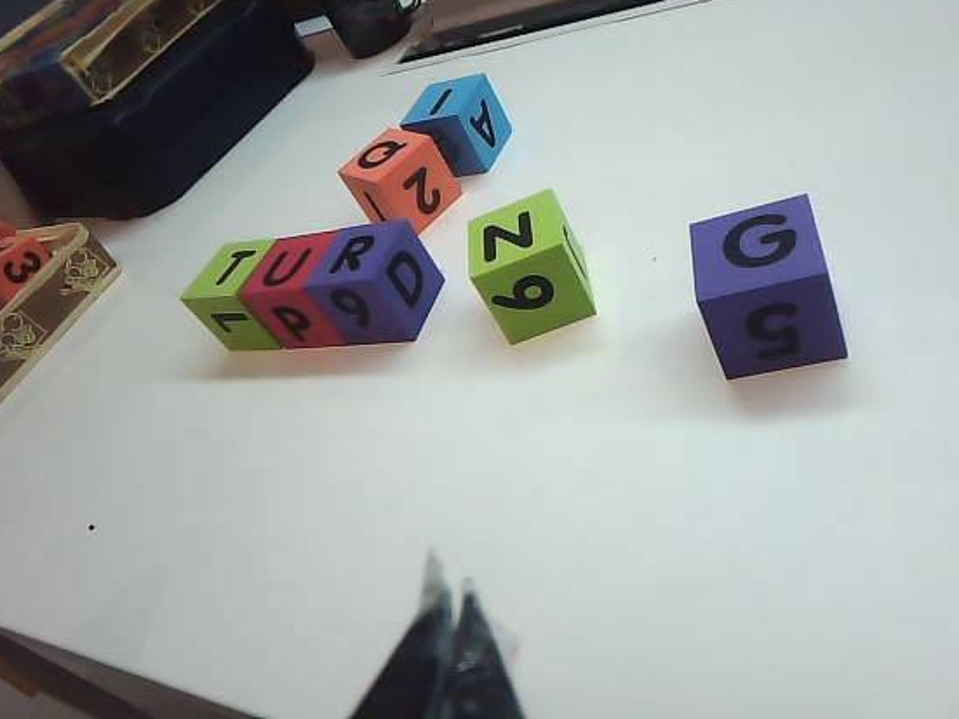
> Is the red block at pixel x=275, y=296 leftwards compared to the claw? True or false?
true
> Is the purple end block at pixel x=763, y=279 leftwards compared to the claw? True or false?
false
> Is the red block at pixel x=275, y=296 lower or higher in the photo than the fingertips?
higher
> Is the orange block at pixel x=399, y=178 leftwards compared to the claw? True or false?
true
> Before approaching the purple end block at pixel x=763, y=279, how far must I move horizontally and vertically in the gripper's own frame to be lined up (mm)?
right 97 millimeters, then down 73 millimeters
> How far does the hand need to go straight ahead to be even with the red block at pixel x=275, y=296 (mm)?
329 millimeters
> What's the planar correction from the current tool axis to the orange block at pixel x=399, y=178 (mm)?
left 83 millimeters, then down 121 millimeters
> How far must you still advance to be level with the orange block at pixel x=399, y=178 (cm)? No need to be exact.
42 centimeters
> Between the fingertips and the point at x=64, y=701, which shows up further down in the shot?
the point at x=64, y=701
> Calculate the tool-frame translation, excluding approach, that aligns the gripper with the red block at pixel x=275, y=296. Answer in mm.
left 144 millimeters, then down 159 millimeters
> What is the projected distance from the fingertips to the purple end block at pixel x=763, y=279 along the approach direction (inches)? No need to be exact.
8 inches
